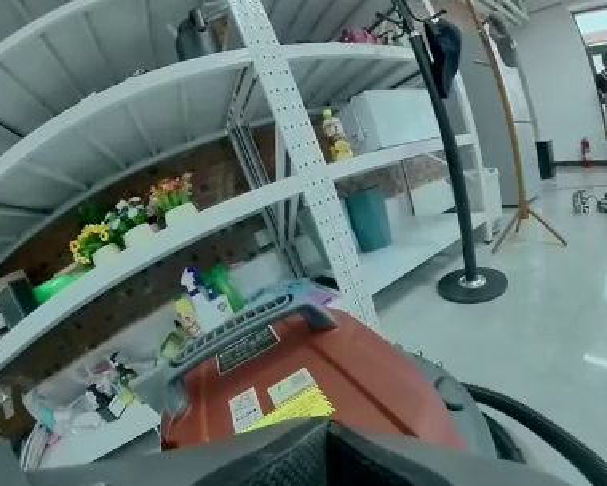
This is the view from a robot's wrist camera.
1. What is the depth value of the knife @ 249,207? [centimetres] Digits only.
not in view
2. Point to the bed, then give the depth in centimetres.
not in the image
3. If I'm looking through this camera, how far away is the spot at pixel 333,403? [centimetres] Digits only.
11.8
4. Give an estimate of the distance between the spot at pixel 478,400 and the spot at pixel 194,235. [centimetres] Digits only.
77.7
